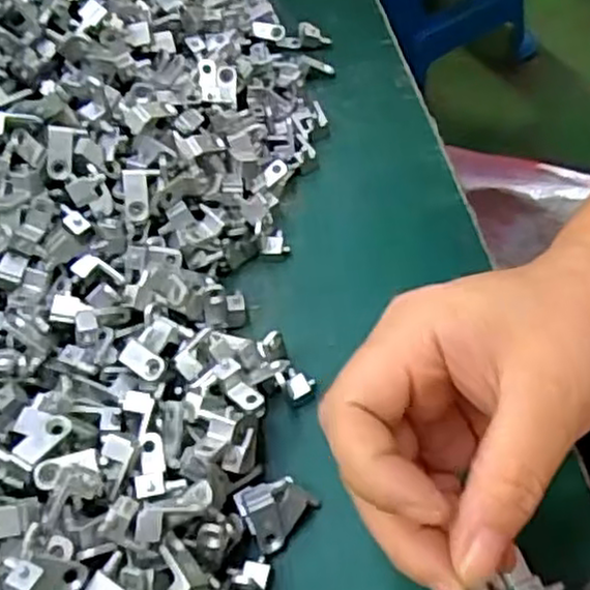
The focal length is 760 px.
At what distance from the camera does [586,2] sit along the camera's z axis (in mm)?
1436

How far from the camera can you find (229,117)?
0.37 m

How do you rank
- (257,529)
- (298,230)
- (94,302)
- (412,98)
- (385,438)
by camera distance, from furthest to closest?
(412,98), (298,230), (94,302), (257,529), (385,438)

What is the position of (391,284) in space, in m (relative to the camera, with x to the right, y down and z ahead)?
(0.048, -0.006, 0.364)

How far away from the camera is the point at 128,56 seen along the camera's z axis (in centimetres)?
36.2

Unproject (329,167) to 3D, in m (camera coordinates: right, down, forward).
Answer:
(0.019, -0.069, 0.403)

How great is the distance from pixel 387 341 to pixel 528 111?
1272 millimetres

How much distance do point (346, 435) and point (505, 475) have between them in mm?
46

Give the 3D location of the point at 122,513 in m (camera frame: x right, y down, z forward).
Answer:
(-0.057, 0.073, 0.269)

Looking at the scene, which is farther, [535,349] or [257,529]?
[257,529]

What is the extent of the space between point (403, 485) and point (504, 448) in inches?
1.22

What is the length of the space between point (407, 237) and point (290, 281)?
63 mm

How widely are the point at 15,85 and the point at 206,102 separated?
8.6 cm

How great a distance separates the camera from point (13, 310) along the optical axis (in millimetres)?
328

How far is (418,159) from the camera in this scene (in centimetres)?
40.1

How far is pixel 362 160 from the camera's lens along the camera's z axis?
1.332 ft

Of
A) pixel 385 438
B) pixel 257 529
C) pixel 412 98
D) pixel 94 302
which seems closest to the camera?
pixel 385 438

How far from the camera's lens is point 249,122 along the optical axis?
14.77 inches

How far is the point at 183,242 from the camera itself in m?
0.35

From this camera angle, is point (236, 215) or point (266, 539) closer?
point (266, 539)

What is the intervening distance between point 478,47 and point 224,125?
1106mm

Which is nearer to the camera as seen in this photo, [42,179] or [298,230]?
[42,179]

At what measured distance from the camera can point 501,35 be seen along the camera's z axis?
135.5 cm
